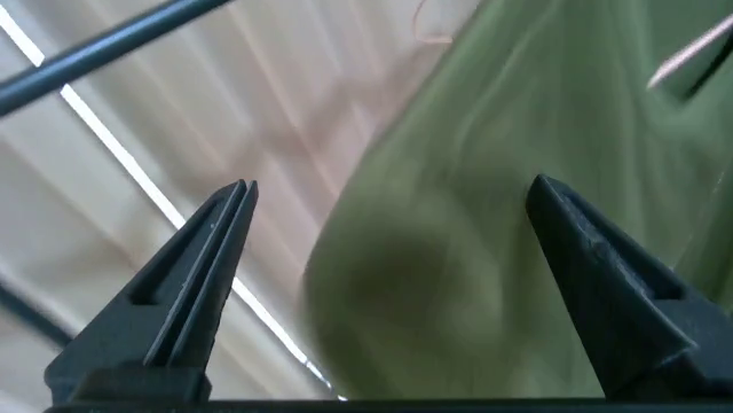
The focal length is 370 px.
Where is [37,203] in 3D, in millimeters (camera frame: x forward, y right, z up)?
(541, -484, 3)

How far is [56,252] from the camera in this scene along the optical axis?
0.572 meters

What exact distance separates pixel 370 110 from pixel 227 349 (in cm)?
59.4

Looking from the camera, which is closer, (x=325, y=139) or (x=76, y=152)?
(x=76, y=152)

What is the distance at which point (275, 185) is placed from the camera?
668 millimetres

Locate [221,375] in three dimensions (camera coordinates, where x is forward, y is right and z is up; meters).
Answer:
(0.822, -0.318, -0.380)

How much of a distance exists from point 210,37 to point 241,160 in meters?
0.194

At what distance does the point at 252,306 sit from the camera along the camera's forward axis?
74.3 cm

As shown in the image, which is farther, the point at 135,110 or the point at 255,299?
the point at 255,299

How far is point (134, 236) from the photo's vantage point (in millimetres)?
605

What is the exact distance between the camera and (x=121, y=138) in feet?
1.741

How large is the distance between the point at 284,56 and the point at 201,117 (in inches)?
6.46

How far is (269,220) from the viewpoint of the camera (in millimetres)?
715

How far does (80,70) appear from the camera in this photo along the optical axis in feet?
1.252

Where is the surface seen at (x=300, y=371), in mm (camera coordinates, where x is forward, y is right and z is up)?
(872, -149, -391)

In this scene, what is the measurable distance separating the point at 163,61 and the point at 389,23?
0.374 meters

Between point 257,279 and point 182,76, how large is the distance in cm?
38.7

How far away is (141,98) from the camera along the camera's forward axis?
53.3 centimetres

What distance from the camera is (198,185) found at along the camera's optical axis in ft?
2.041
